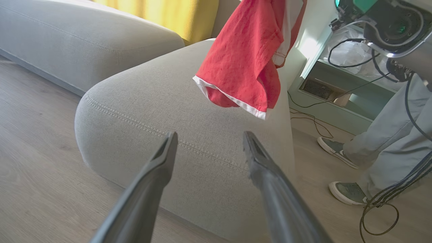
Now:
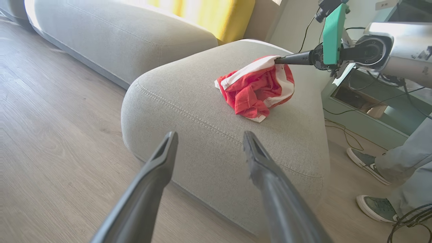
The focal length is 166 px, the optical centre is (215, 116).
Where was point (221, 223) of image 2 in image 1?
[197, 231]
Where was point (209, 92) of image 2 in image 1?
[167, 99]
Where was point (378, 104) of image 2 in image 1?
[344, 93]
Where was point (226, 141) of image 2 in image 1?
[187, 151]
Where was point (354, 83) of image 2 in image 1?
[320, 75]
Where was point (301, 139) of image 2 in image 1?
[264, 141]
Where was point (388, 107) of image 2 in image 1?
[352, 95]
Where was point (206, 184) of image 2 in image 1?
[173, 196]
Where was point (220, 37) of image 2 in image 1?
[187, 37]
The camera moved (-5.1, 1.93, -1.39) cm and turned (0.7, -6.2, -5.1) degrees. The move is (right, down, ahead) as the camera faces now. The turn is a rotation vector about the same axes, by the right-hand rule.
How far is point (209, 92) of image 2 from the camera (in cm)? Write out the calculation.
Same point in image 1: (167, 99)
Lens distortion: small
With the camera's turn undone = (167, 99) rotated by (-0.7, 6.2, 5.1) degrees = (188, 98)
Parallax in x = 188 - 209 = -21 px
Pixels from centre = 188 - 215 = -27 px
Depth = (focal length * move right - pixels from centre * move ahead) / parallax = (166 * (-5.1) - (-27) * (-1.39)) / (-21) = (-846.6 - 37.53) / (-21) = -884.13 / (-21) = 42.1 cm
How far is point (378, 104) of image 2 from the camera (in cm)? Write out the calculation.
Same point in image 1: (344, 93)
Lens distortion: too large to triangulate
Estimated depth: about 112.9 cm
